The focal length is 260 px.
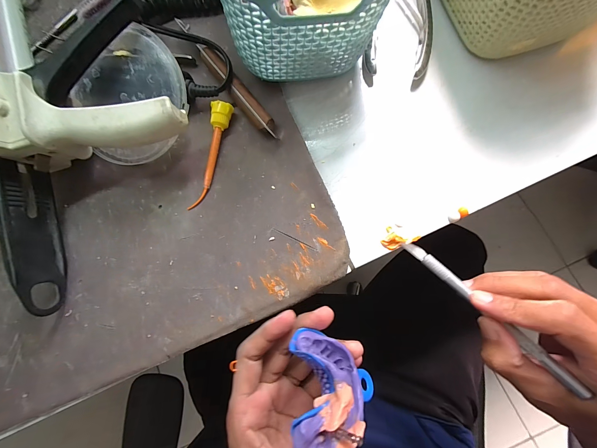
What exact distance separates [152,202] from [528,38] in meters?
0.312

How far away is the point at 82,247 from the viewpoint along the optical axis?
21.5cm

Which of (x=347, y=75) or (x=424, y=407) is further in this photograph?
(x=424, y=407)

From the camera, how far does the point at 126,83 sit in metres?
0.210

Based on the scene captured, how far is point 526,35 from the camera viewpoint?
0.190 metres

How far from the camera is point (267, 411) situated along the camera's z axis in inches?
7.40

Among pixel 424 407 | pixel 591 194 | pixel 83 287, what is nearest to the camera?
pixel 83 287

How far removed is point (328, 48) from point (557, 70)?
194 mm

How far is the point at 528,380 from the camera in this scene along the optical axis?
170 mm

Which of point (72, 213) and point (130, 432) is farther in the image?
point (130, 432)

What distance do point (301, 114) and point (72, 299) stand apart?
236mm

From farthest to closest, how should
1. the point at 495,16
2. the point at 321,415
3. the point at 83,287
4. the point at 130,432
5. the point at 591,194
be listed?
the point at 591,194 > the point at 130,432 > the point at 83,287 > the point at 495,16 > the point at 321,415

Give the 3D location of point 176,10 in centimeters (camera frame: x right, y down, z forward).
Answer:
(-11.0, -19.4, 24.0)

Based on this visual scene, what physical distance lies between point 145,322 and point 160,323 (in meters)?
0.012

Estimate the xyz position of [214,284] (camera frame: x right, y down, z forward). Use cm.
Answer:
(-6.5, 4.7, 20.3)

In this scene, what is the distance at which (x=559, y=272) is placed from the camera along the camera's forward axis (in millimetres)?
926

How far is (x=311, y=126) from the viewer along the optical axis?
0.223 meters

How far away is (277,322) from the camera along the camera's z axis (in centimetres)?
17.7

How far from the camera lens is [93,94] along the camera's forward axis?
0.716 feet

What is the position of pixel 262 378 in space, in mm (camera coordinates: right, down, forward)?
(-26, 111, 191)

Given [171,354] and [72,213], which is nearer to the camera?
[171,354]

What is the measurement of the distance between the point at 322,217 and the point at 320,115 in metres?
0.090

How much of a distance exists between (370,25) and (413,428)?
0.444 m
